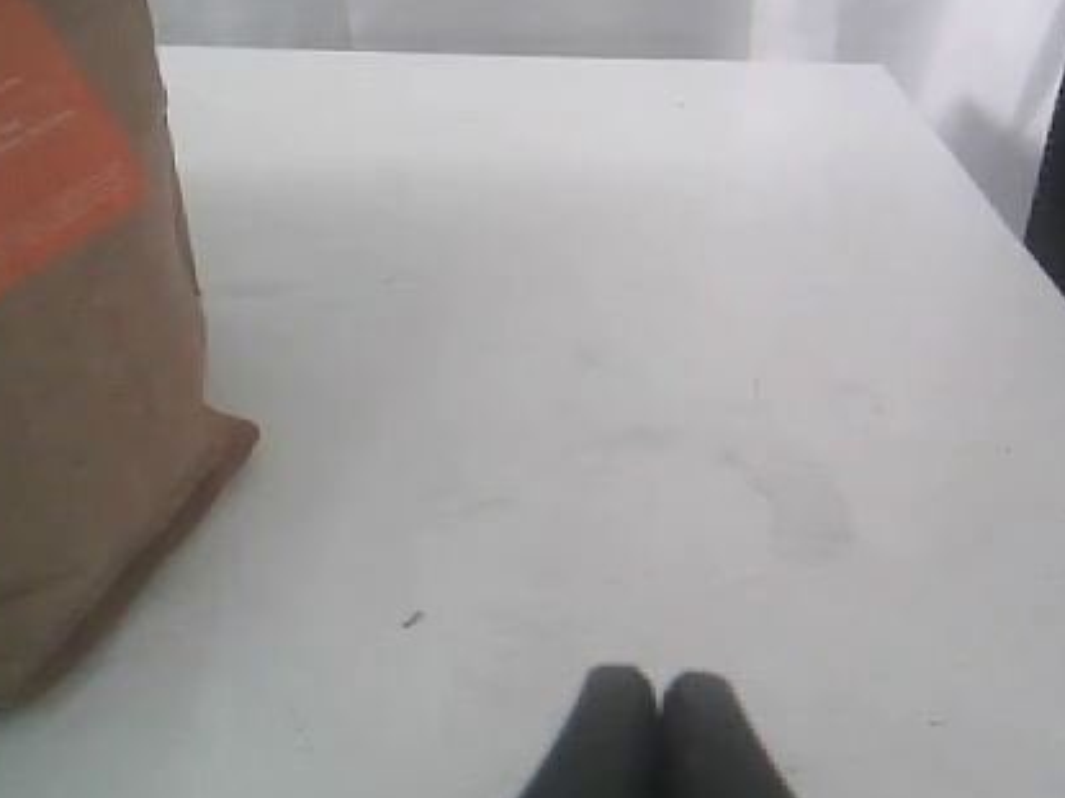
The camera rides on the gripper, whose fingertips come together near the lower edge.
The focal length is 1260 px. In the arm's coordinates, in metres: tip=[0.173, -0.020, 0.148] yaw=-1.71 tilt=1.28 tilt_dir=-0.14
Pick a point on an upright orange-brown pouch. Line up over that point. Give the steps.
Upright orange-brown pouch: at (21, 250)
Where the gripper would land: below the image
Error right in the image ≈ -0.143 m
Error up in the image ≈ 0.181 m
Image right, in the arm's axes = (cos(yaw), sin(yaw)) = (cos(-1.71), sin(-1.71)) = (-0.139, -0.990)
Image up, in the arm's axes = (-sin(yaw), cos(yaw)) = (0.990, -0.139)
Move = error right × image right + error up × image up = -0.143 × (-0.139, -0.990) + 0.181 × (0.990, -0.139) = (0.199, 0.116) m
Target = tip + move = (0.173, -0.020) + (0.199, 0.116) = (0.372, 0.096) m
Length of the move = √(0.199² + 0.116²) = 0.230 m
Already lined up (within 0.02 m)? 0.230 ≥ 0.02, so no
